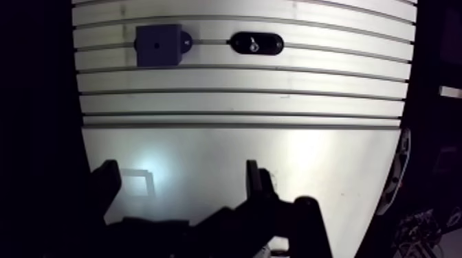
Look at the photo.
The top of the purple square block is 2.9 inches above the table.
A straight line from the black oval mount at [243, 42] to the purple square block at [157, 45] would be 6.6 inches long.
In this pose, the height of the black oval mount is 2.0 inches.
